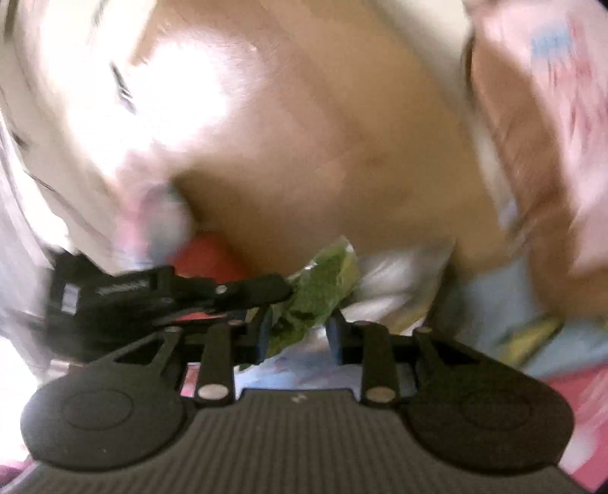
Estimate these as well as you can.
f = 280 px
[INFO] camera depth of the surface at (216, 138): 373 mm.
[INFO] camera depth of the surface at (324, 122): 288 mm.
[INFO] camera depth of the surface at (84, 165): 628 mm.
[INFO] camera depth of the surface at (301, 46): 239 mm.
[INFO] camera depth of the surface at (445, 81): 213 mm.
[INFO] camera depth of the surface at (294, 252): 444 mm.
